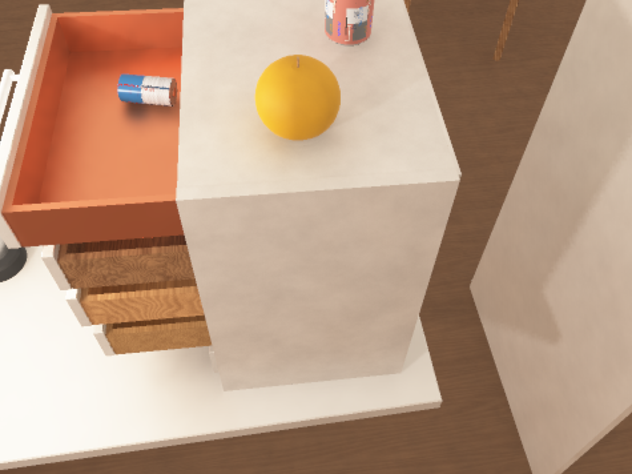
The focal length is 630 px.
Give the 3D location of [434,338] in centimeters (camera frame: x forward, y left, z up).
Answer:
(167.3, -31.5, -27.0)

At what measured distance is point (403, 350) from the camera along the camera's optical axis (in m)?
0.873

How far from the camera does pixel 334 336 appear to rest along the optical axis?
813 mm

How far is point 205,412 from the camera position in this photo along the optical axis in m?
0.899

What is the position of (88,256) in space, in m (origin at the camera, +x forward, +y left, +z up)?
(0.659, 0.237, -0.020)

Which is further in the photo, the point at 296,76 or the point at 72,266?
the point at 72,266

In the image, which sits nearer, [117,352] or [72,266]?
[72,266]

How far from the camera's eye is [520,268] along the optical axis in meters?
1.405

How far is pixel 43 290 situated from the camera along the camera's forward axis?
39.65 inches

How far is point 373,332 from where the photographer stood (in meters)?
0.816

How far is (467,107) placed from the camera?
86.47 inches

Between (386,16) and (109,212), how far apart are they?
38.7 cm

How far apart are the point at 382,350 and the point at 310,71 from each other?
0.446 meters

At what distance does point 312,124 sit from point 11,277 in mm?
682

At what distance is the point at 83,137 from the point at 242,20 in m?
0.227

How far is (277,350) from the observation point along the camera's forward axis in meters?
0.829

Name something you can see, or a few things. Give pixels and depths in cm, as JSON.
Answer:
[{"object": "battery", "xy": [148, 89], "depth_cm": 72.1}]
